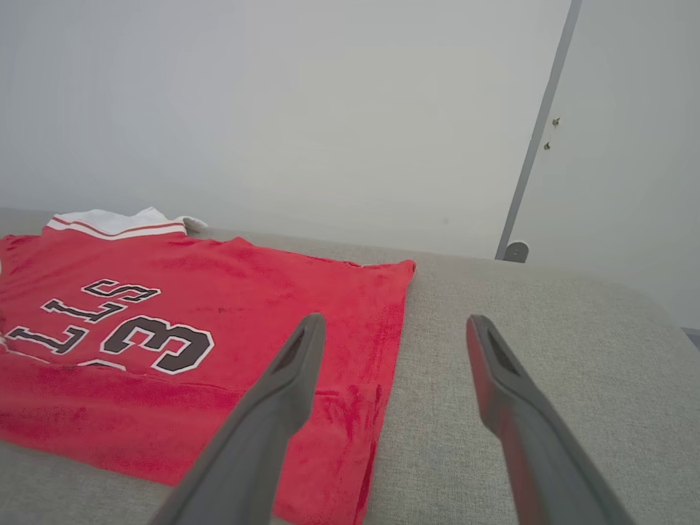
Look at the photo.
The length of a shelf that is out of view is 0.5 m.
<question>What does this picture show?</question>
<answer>A red garment with dark lettering lies on a grey surface in front of a pale wall, with two gripper fingers reaching in from the bottom.</answer>
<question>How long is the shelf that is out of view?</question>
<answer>The shelf is 0.5 m long.</answer>
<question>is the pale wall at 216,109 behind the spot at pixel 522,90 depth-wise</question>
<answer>Yes</answer>
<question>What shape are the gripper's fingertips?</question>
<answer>Tapered with rounded tips</answer>
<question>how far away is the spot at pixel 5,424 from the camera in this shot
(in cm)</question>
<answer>24.0 centimetres</answer>
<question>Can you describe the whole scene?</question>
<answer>A red garment with black and white letters and a number is spread on the left side of a grey, fabric-like surface. Two grey gripper fingers point inward from the bottom, and the right side of the surface is mostly bare. Behind it is a plain pale wall with a narrow grey strip running up it.</answer>
